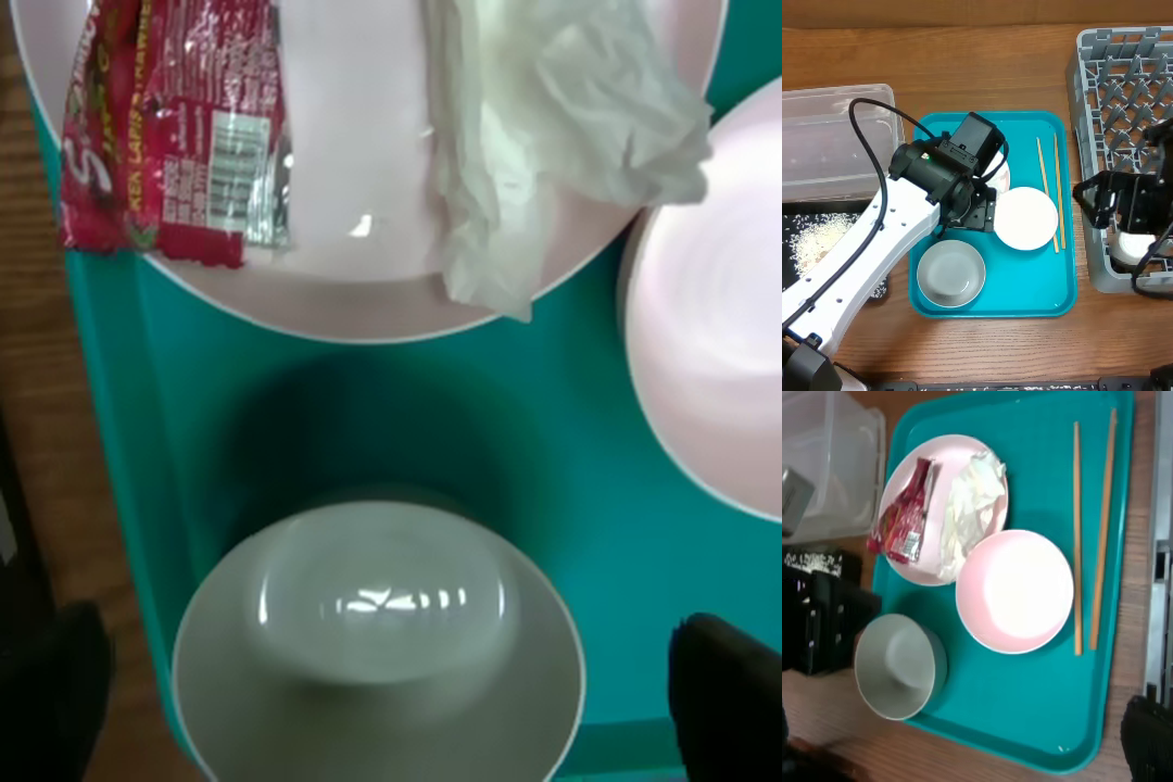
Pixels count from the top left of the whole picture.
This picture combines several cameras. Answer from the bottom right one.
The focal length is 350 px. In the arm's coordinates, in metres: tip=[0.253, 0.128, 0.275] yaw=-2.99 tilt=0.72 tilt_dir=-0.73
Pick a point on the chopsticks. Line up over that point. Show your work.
Chopsticks: pixel (1103, 532)
Going straight down, the gripper lands at: (1096, 650)
Offset right in the image ~ 0.012 m
Offset up in the image ~ 0.112 m
Image right, in the arm's axes = (cos(yaw), sin(yaw)) = (cos(-2.99), sin(-2.99)) = (-0.989, -0.151)
Image up, in the arm's axes = (-sin(yaw), cos(yaw)) = (0.151, -0.989)
Move = offset right * image right + offset up * image up = 0.012 * (-0.989, -0.151) + 0.112 * (0.151, -0.989) = (0.005, -0.113) m
New position = tip + move = (0.253, 0.128) + (0.005, -0.113) = (0.258, 0.015) m
Length of the move = sqrt(0.005**2 + (-0.113)**2) = 0.113 m
Lined up before the move (within 0.02 m)? 0.113 >= 0.02, so no
